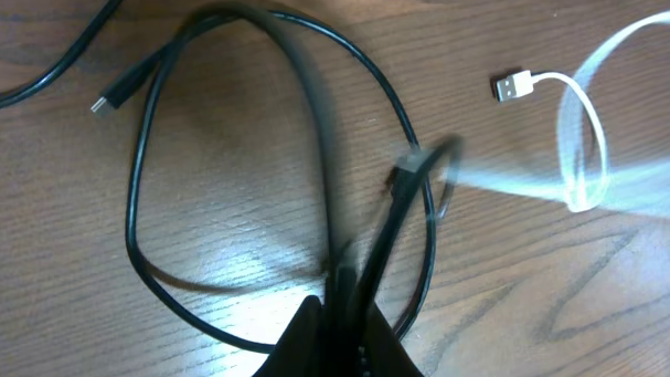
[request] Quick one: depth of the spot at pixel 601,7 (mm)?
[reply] Approximately 235 mm
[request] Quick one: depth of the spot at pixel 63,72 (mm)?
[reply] Approximately 159 mm
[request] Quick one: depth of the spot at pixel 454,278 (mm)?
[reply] Approximately 224 mm
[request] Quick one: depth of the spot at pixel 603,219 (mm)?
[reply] Approximately 253 mm
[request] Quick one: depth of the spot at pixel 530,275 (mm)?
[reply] Approximately 240 mm
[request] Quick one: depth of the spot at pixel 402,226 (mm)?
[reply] Approximately 210 mm
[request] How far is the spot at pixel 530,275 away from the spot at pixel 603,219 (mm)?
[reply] Approximately 72 mm
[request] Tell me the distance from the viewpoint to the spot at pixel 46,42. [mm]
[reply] Approximately 156 mm
